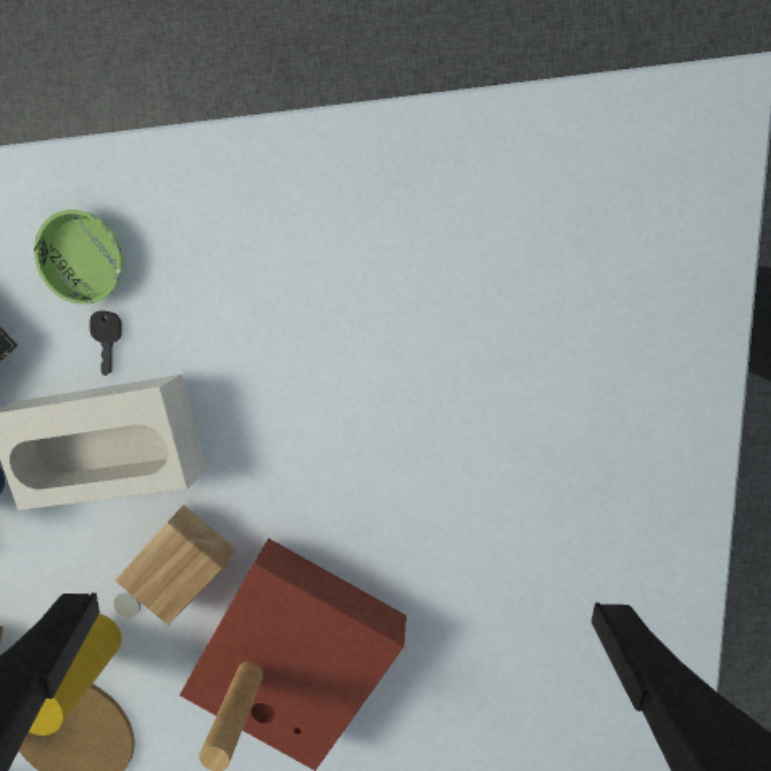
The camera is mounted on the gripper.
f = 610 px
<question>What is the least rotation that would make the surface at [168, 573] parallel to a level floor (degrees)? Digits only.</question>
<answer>0</answer>
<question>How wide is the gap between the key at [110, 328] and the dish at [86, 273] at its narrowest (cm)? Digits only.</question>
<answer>0.7</answer>
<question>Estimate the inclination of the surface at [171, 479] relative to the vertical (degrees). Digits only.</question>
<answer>90</answer>
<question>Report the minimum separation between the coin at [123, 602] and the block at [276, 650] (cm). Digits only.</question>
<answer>5.4</answer>
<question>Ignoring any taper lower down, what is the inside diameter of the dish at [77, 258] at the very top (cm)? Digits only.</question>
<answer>5.0</answer>
